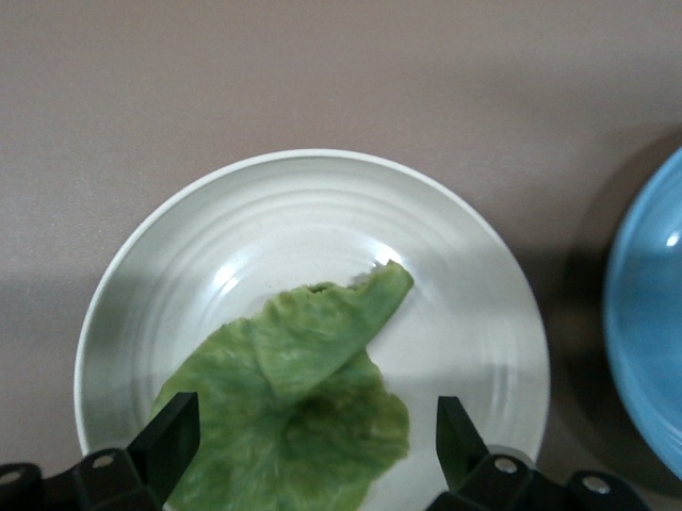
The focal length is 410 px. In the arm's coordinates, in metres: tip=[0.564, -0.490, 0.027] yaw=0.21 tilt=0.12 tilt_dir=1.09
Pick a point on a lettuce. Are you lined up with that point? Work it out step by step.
Lettuce: pixel (289, 405)
Where the gripper would land: (318, 403)
Gap right in the image ≈ -0.012 m
Gap up in the image ≈ 0.000 m
Image right, in the arm's axes = (cos(yaw), sin(yaw)) = (cos(0.21), sin(0.21)) = (0.978, 0.208)
Image up, in the arm's axes = (-sin(yaw), cos(yaw)) = (-0.208, 0.978)
Move = gap right × image right + gap up × image up = -0.012 × (0.978, 0.208) + 0.000 × (-0.208, 0.978) = (-0.012, -0.002) m
New position = tip + move = (0.564, -0.490) + (-0.012, -0.002) = (0.552, -0.492) m
Distance to move = √((-0.012)² + (-0.002)²) = 0.012 m
Lined up (within 0.02 m)? 0.012 < 0.02, so yes
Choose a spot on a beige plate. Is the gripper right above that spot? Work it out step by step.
Beige plate: pixel (448, 277)
Where the gripper would land: (318, 403)
Gap right in the image ≈ 0.057 m
Gap up in the image ≈ 0.053 m
Image right, in the arm's axes = (cos(yaw), sin(yaw)) = (cos(0.21), sin(0.21)) = (0.978, 0.208)
Image up, in the arm's axes = (-sin(yaw), cos(yaw)) = (-0.208, 0.978)
Move = gap right × image right + gap up × image up = 0.057 × (0.978, 0.208) + 0.053 × (-0.208, 0.978) = (0.045, 0.064) m
New position = tip + move = (0.564, -0.490) + (0.045, 0.064) = (0.609, -0.426) m
Distance to move = √(0.045² + 0.064²) = 0.078 m
Lined up (within 0.02 m)? 0.078 ≥ 0.02, so no
